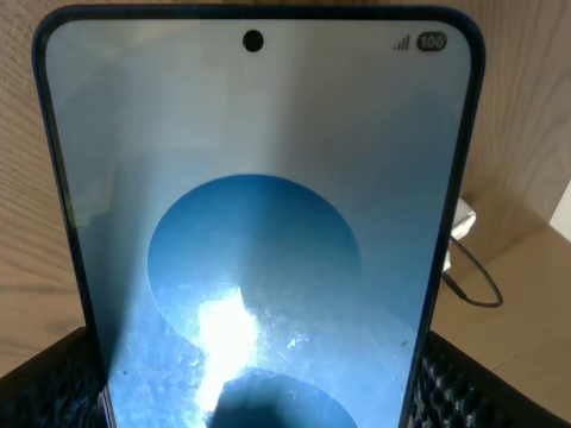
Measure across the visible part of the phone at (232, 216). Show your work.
Real size ≈ 7.6 cm
Opposite edges: (64, 216), (452, 216)
Size in pixels = 452 − 64 = 388 px
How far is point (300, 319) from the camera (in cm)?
8.4
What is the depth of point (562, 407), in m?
0.673
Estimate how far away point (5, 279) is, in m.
0.246
